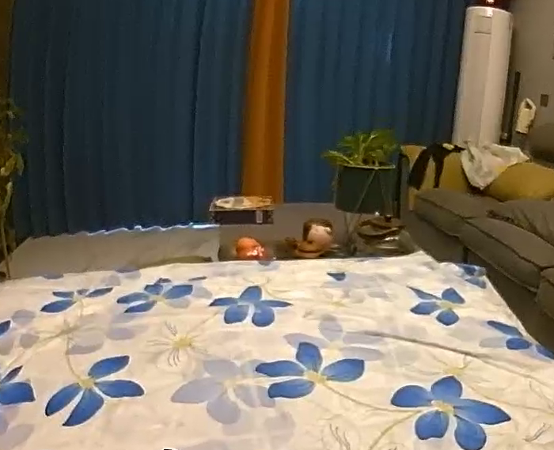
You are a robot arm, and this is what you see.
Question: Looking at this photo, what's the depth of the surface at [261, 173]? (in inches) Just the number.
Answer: 131.6

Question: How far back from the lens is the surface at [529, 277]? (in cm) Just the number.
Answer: 161.0

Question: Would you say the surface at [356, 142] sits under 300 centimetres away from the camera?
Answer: Yep.

